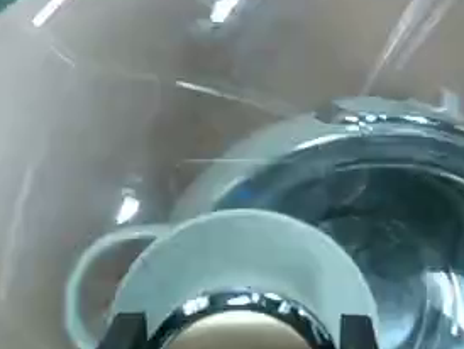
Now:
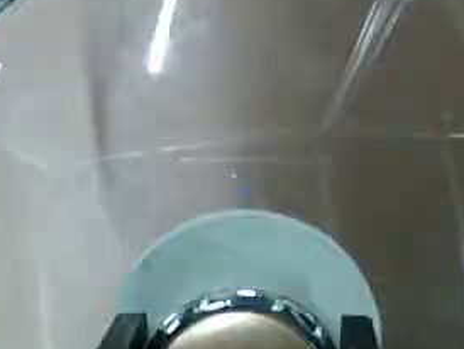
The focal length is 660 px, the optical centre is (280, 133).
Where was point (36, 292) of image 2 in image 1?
out of view
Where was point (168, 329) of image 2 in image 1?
moved
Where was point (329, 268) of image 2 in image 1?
moved
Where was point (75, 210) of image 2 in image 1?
out of view
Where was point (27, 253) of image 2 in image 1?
out of view
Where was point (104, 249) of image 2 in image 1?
out of view
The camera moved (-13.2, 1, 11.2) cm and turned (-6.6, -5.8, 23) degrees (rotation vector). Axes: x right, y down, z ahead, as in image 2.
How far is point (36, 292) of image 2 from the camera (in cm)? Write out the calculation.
In image 1: out of view, so can't triangulate
Depth by eye ≈ 33.0 cm
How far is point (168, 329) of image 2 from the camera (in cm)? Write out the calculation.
In image 1: it moved, so can't triangulate
Depth by eye ≈ 13.3 cm
